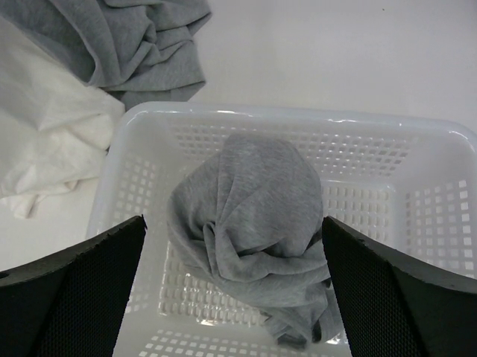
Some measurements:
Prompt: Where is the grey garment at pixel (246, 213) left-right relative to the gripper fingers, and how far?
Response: 0.010 m right

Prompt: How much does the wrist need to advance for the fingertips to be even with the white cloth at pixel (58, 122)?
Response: 0.196 m

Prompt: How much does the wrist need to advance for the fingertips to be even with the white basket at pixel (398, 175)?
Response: 0.136 m

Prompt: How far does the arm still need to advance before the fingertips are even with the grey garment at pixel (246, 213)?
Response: 0.049 m

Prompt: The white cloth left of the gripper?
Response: Yes

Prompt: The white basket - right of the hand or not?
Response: Yes

